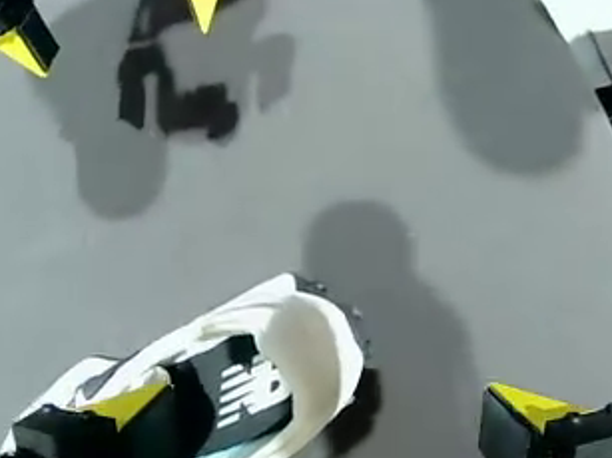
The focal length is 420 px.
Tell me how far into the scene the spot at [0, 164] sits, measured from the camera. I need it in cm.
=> approx. 29 centimetres
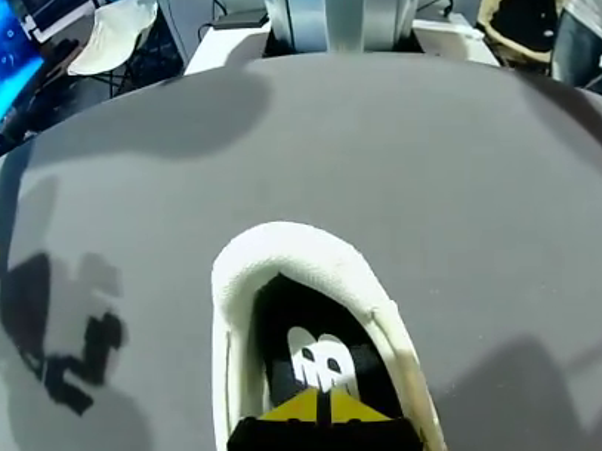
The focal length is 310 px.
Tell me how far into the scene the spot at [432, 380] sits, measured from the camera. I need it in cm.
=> approx. 16 centimetres
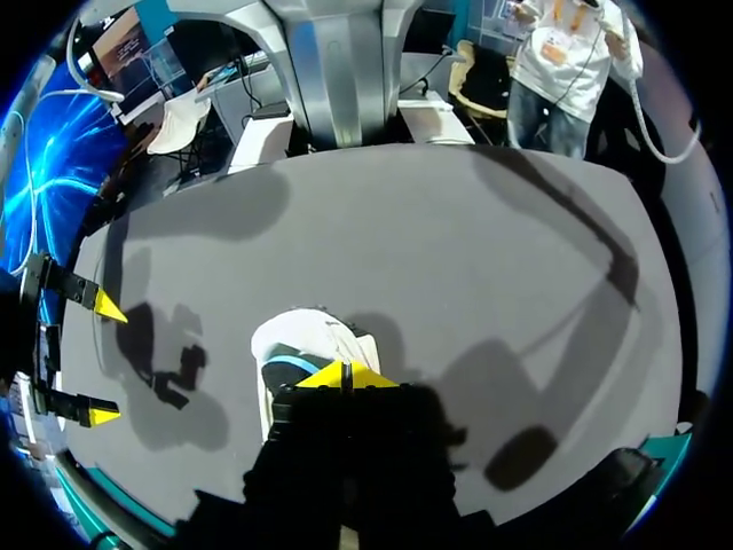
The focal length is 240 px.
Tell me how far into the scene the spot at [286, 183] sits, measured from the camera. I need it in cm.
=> approx. 32 centimetres
